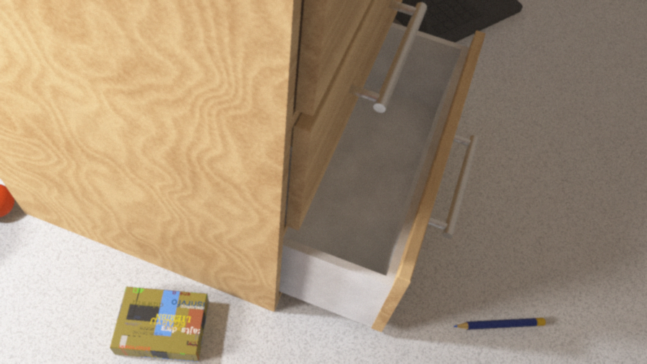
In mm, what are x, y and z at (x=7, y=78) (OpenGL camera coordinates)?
(-237, 78, -423)

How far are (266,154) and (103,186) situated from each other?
0.709 feet

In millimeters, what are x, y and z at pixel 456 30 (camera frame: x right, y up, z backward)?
(209, 238, -887)

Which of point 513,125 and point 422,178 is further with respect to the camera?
point 513,125

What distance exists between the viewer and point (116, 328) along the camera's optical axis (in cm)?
57.6

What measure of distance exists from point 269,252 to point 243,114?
0.184 meters

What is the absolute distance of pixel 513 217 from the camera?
725mm

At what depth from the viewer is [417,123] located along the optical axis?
2.540 ft

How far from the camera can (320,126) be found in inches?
15.92

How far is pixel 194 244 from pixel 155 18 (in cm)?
28.7

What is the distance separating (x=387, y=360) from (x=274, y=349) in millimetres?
123

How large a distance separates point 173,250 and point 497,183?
42.5 cm

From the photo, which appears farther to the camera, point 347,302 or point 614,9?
point 614,9

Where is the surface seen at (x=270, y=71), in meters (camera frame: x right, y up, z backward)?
(-0.029, 0.061, -0.313)

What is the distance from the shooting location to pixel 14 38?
377mm

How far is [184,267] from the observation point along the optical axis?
61.6cm

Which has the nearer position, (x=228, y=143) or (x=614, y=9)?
(x=228, y=143)

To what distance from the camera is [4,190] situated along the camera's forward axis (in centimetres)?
64.0

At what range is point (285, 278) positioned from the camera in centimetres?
59.3

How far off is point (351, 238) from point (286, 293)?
0.102 meters

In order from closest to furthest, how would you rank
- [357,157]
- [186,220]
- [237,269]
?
[186,220], [237,269], [357,157]

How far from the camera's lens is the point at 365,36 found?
0.465 metres

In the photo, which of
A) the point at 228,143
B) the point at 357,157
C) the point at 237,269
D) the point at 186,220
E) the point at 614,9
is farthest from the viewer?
the point at 614,9
